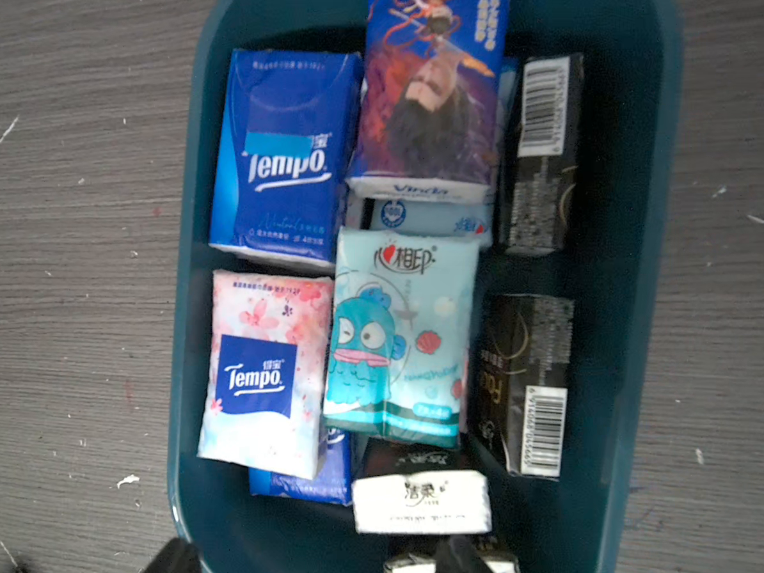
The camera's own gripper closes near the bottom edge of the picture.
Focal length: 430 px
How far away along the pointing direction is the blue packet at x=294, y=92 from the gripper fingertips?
11.7 cm

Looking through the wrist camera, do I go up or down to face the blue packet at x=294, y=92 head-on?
up

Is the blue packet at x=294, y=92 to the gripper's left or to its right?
left

